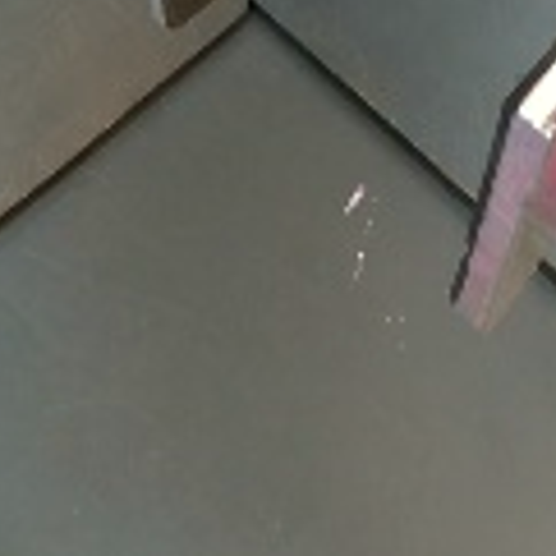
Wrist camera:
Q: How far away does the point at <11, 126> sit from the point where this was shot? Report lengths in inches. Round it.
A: The depth is 14 inches.
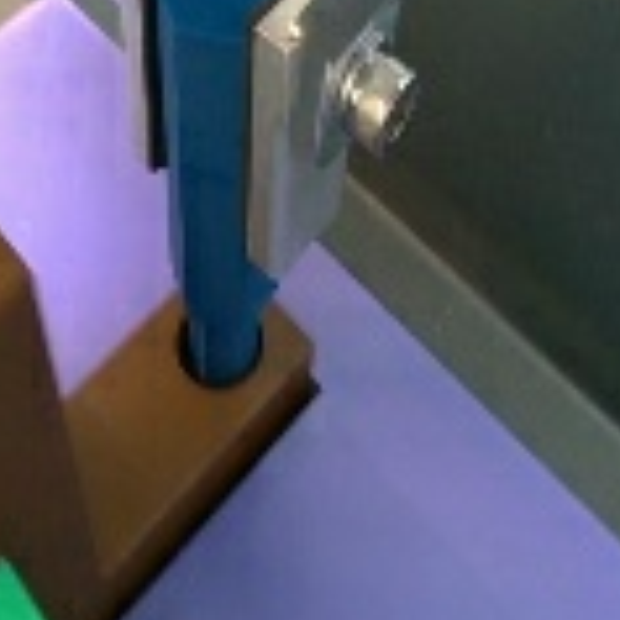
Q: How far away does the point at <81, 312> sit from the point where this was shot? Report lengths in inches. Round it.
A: The depth is 8 inches.
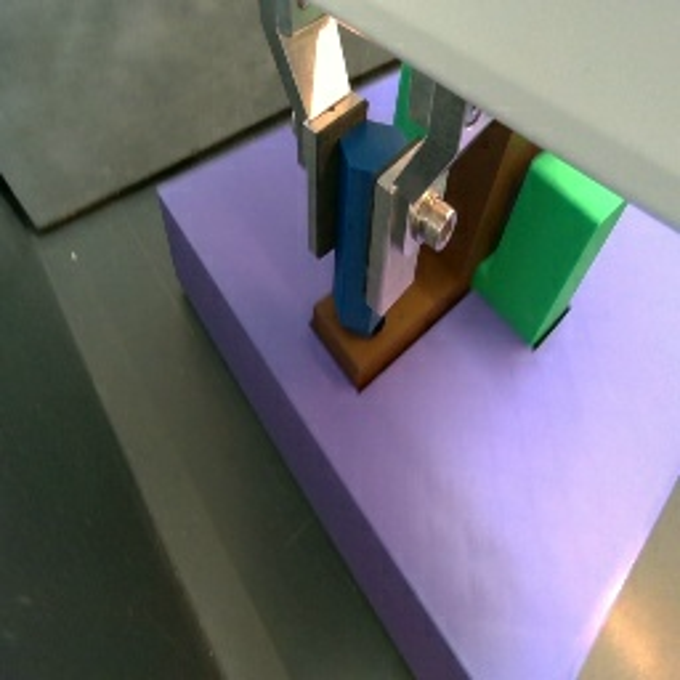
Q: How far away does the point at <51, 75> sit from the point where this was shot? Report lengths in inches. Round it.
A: The depth is 10 inches.
